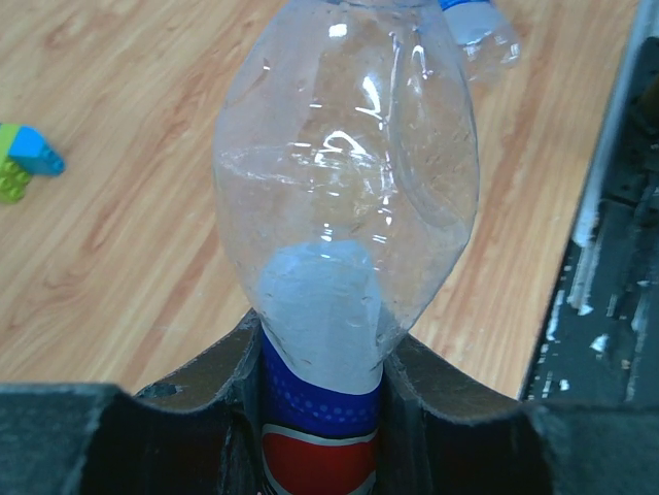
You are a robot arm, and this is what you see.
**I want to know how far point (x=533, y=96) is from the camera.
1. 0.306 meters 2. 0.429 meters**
2. 0.429 meters

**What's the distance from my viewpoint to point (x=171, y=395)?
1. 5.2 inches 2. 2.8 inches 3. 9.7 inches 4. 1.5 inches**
2. 2.8 inches

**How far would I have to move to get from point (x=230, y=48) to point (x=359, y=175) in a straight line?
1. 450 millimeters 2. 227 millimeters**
1. 450 millimeters

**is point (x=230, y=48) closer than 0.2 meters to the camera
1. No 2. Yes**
1. No

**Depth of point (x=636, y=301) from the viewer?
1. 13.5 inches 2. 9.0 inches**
1. 13.5 inches

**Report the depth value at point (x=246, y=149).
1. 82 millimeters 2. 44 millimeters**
1. 82 millimeters

